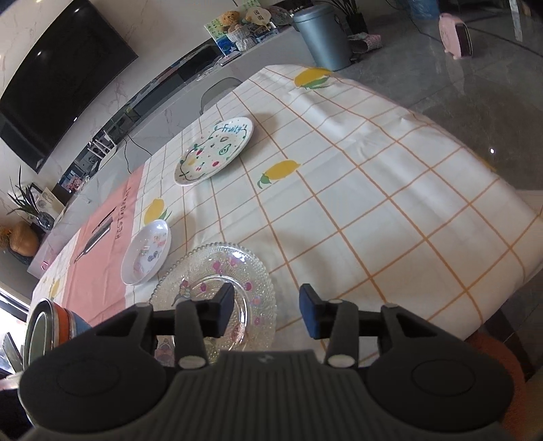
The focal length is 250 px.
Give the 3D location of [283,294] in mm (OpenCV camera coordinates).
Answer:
(12, 50, 189)

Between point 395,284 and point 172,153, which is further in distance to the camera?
point 172,153

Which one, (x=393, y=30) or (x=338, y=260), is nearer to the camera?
(x=338, y=260)

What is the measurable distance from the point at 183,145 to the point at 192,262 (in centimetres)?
31.3

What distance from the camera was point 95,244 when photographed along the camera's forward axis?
447 mm

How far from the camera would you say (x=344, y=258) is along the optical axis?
0.592 feet

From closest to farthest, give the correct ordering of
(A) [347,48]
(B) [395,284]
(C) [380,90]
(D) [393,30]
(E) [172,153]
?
(B) [395,284] → (E) [172,153] → (C) [380,90] → (A) [347,48] → (D) [393,30]

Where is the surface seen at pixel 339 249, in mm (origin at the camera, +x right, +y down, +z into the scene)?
(54, 15, 187)

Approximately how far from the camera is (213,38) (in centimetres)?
126.6

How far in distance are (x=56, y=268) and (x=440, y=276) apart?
2.855ft

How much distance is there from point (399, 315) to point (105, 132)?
6.351 feet

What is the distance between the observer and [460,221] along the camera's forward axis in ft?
0.475

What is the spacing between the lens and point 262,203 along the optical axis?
10.04 inches

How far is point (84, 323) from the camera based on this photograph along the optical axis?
0.222m

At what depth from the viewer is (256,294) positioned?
190mm

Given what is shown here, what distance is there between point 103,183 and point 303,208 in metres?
1.745

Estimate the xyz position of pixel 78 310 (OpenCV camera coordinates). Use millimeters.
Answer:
(-339, 147, 348)

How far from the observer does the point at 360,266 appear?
17.0cm

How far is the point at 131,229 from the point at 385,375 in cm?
42.3

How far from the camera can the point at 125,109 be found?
1424 mm

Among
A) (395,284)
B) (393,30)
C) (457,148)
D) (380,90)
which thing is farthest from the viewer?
(393,30)

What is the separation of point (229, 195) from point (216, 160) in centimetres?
8.1

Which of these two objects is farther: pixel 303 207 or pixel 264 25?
pixel 264 25
